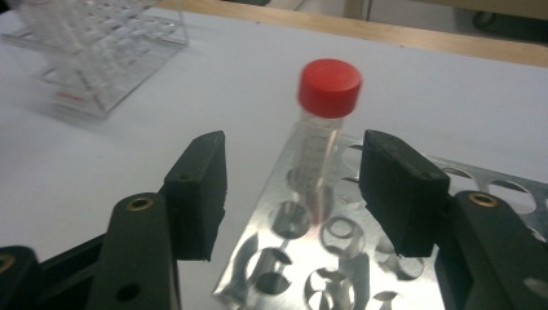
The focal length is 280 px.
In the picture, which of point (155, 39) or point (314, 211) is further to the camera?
point (155, 39)

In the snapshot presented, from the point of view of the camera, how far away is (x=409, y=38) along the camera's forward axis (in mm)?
414

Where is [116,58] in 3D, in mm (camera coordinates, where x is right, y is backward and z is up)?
(-158, -282, 97)

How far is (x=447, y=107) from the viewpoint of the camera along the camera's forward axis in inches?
11.09

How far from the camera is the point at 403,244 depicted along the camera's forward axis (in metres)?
0.078

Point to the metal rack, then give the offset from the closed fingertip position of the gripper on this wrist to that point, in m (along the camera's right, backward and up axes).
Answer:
(361, 246), offset (0.027, -0.004, -0.031)

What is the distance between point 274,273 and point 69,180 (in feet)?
0.694

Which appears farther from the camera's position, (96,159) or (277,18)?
(277,18)

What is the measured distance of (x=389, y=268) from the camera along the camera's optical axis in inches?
4.35

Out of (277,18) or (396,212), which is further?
(277,18)

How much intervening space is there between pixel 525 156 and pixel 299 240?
23.9cm

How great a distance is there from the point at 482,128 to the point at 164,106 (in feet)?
1.023

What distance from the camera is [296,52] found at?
0.356m

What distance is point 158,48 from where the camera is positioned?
0.347 m

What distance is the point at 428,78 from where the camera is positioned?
0.314 meters

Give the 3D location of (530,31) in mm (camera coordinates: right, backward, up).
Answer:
(1604, -1748, 770)

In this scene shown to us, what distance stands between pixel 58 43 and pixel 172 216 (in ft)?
0.821

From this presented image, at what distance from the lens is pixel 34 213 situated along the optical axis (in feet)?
0.699
